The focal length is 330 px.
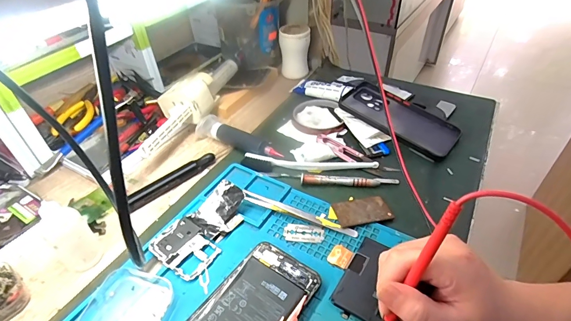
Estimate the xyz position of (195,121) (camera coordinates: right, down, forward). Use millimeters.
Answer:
(-129, -55, 478)

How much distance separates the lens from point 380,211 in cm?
36.3

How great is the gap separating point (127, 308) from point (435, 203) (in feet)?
1.08

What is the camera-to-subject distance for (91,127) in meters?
0.47

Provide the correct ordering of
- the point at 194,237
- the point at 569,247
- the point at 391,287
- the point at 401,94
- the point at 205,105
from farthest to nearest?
the point at 569,247
the point at 401,94
the point at 205,105
the point at 194,237
the point at 391,287

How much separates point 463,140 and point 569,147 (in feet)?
2.92

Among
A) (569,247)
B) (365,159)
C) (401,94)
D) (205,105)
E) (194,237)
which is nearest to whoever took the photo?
(194,237)

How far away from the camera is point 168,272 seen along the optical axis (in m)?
0.32

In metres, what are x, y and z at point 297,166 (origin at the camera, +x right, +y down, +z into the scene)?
(0.015, 0.008, 0.423)

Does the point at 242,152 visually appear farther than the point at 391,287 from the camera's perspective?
Yes

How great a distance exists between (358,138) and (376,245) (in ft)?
0.57

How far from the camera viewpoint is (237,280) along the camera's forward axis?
30.2cm

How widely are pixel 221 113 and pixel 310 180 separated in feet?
0.65

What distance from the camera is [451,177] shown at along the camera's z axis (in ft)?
1.32

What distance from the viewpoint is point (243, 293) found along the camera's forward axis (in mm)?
293

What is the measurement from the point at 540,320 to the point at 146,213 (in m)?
0.38

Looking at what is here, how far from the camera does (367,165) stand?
0.42 metres

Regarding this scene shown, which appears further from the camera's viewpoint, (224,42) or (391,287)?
(224,42)

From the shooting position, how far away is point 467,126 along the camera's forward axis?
467 mm

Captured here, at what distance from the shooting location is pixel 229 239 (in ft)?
1.14

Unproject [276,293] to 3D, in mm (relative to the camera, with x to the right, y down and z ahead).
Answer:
(-7, 116, 292)

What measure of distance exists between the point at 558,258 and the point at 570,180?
0.25 metres

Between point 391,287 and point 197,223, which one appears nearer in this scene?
point 391,287
